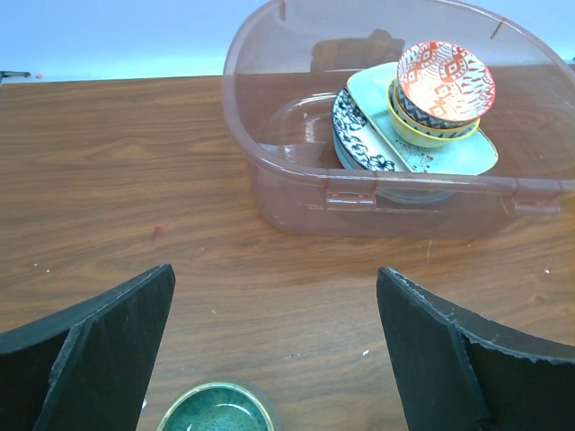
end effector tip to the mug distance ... 25.0 centimeters
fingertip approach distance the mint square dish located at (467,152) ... 29.3 centimeters
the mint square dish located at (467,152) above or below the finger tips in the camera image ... above
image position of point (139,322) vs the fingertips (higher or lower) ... lower
